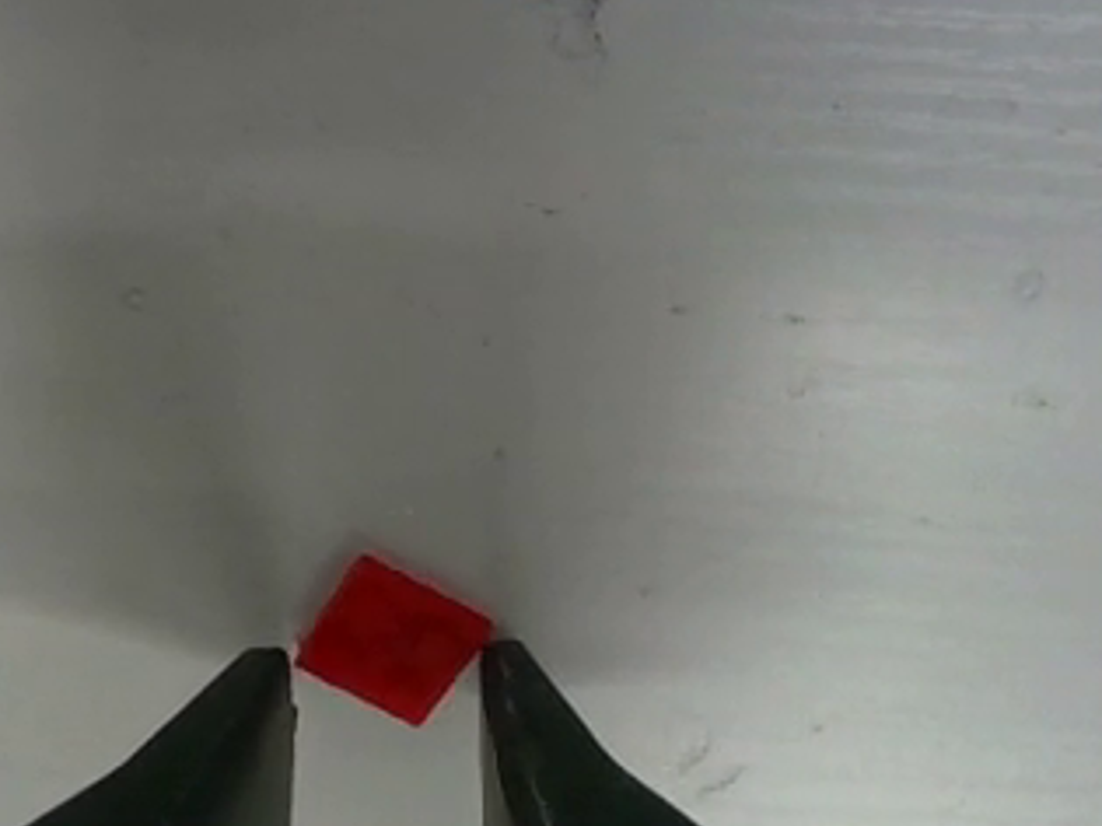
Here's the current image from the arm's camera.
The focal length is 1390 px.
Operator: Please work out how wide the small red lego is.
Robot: 0.016 m.
